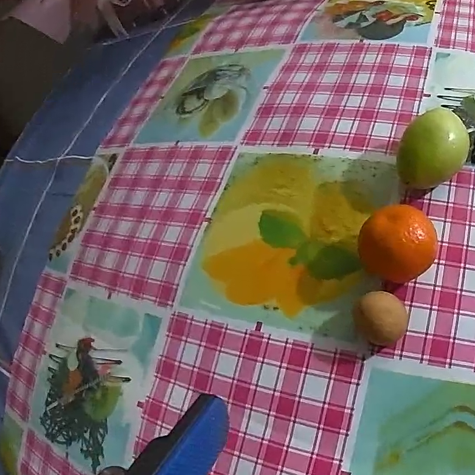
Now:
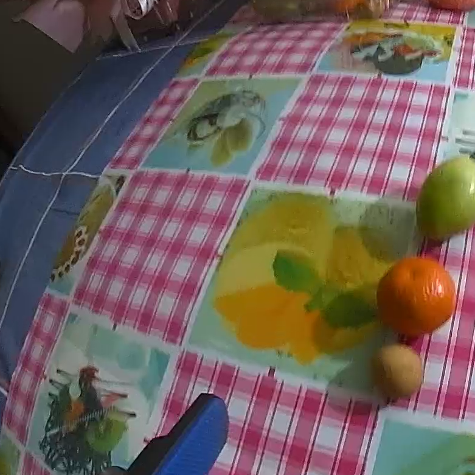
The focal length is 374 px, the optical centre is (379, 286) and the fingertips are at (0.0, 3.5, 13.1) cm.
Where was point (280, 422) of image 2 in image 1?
[267, 376]
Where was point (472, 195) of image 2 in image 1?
[452, 144]
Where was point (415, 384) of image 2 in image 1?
[400, 331]
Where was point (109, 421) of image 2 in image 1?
[105, 388]
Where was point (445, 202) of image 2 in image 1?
[424, 151]
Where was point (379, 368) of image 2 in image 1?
[363, 316]
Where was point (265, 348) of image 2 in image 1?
[252, 304]
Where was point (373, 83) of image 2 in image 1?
[355, 48]
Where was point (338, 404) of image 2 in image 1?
[324, 354]
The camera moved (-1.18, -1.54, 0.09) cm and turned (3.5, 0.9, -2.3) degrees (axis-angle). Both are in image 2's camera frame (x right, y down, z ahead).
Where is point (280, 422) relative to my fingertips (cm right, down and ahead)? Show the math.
Match in image 1: (267, 376)
Lens distortion: too large to triangulate
Depth ≈ 18.2 cm
Right of the camera ≈ -5.2 cm
Down from the camera ≈ 7.1 cm
Offset = (right, down, depth) - fingertips = (-5.2, 7.1, 18.2) - (0.0, 3.5, 13.1) = (-5.2, 3.6, 5.1) cm
Between the fingers? no
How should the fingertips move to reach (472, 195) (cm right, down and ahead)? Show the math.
Match in image 1: (452, 144)
Lens distortion: large, but it mostly cancels out here
Without the rotation = (452, 144) rotated by (-3.5, -0.9, 2.3) degrees = (450, 173)
Shift in x = 450 - 472 = -22 px
Pixels from centre = 450 - 379 = 71 px
Depth = (focal length * move right - pixels from centre * move ahead) / shift = (374 * (-1.18) - 71 * 0.09) / (-22) = (-441.32 - 6.39) / (-22) = -447.71 / (-22) = 20.4 cm
Right of the camera ≈ 5.3 cm
Down from the camera ≈ -5.2 cm
Offset = (right, down, depth) - fingertips = (5.3, -5.2, 20.4) - (0.0, 3.5, 13.1) = (5.3, -8.7, 7.3) cm
Between the fingers? no
